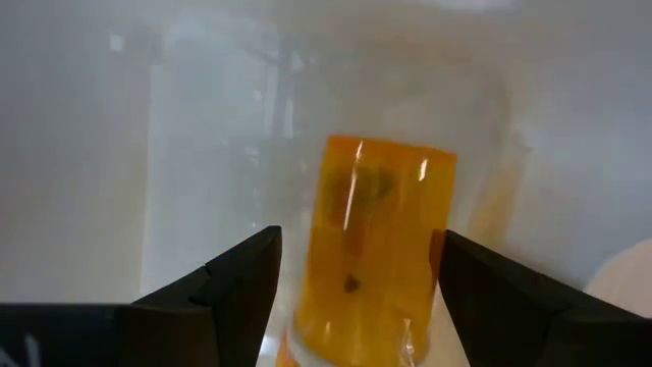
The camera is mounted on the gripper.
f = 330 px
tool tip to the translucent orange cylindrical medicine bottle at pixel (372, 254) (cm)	0.9
